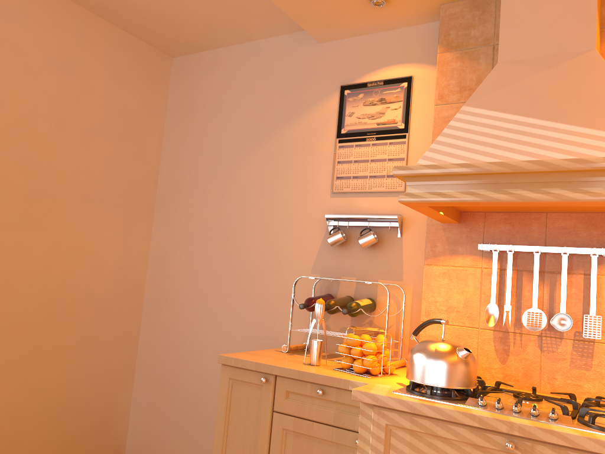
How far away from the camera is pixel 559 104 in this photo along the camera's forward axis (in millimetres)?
1813

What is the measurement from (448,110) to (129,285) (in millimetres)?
2232

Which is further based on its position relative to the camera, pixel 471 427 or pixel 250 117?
pixel 250 117

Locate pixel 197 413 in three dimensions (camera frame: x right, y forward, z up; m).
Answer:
(-0.62, 3.12, -1.11)

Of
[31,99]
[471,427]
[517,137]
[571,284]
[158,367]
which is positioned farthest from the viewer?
[158,367]

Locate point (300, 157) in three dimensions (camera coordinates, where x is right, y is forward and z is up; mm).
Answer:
(-12, 2988, 396)

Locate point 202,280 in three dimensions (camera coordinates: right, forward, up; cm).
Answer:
(-62, 324, -33)

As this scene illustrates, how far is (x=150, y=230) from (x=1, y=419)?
54.3 inches

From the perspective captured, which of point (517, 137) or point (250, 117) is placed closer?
point (517, 137)

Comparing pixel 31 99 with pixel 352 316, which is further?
pixel 31 99

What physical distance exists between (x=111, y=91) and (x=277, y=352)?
1914mm

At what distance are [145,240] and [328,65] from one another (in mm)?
1645

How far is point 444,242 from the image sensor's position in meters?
2.34

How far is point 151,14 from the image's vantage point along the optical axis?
3.07m

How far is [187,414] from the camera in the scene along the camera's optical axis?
3161mm

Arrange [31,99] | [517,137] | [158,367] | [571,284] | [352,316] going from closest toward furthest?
[517,137] → [571,284] → [352,316] → [31,99] → [158,367]

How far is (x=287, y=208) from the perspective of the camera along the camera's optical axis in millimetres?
2985

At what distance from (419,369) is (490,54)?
1442 mm

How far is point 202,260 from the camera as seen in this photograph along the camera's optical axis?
3263 millimetres

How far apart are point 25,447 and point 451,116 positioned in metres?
2.78

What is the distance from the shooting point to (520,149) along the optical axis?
1773 mm

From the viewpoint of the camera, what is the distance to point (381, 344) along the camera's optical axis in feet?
7.00

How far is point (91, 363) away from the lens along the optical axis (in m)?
3.16
